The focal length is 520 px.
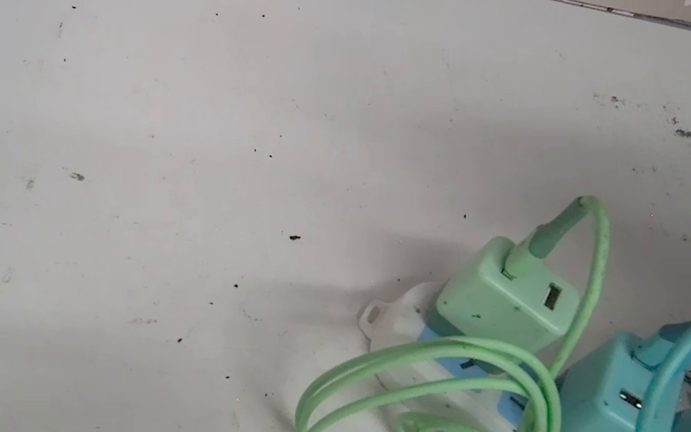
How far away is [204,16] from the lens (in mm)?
365

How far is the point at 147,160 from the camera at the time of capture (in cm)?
27.9

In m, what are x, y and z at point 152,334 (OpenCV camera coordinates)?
(-0.089, 0.051, 0.224)

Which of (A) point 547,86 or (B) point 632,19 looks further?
(B) point 632,19

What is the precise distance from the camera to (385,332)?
10.13 inches

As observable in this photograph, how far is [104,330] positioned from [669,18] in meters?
0.639

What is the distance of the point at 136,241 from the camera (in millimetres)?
248

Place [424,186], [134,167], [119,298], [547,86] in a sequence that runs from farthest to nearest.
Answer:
1. [547,86]
2. [424,186]
3. [134,167]
4. [119,298]

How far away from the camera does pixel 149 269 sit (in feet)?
0.794

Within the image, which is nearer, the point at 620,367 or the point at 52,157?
the point at 620,367

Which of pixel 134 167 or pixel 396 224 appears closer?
pixel 134 167

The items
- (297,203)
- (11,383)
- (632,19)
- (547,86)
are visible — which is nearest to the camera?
(11,383)

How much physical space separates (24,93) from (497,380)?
0.903 feet

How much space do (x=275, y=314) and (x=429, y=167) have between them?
15.1cm

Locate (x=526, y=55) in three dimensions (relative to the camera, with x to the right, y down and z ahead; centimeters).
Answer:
(13.7, -11.7, 46.9)

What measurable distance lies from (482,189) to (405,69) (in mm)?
104

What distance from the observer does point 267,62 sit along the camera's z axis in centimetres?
35.9

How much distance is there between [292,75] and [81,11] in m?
0.143

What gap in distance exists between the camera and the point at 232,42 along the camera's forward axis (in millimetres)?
359

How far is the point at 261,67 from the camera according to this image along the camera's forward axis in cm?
35.4

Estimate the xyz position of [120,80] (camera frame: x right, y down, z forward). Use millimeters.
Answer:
(-137, -77, 305)

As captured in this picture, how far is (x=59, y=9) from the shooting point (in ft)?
1.055

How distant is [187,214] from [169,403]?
9.6 centimetres
